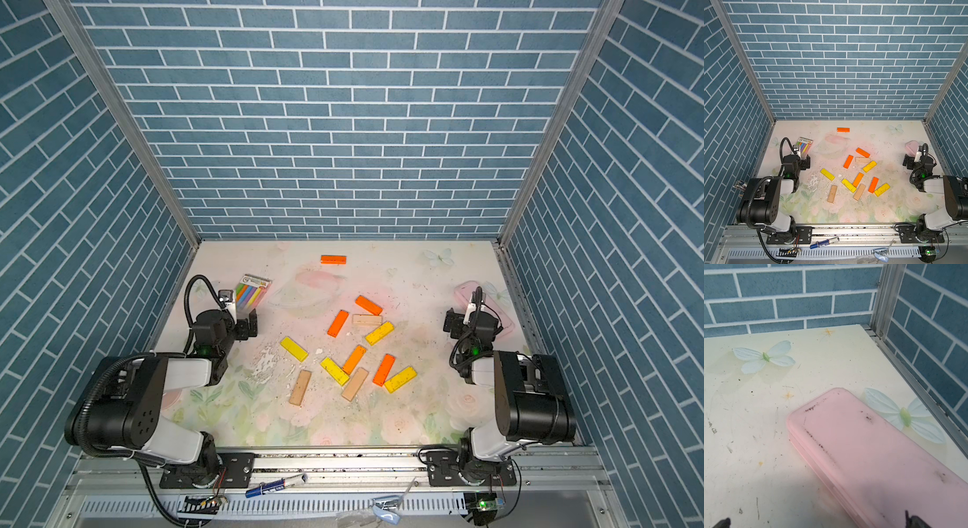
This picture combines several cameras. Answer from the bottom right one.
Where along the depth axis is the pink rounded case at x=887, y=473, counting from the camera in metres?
Roughly 0.151 metres

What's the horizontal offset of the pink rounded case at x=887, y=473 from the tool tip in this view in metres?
0.062 metres to the right

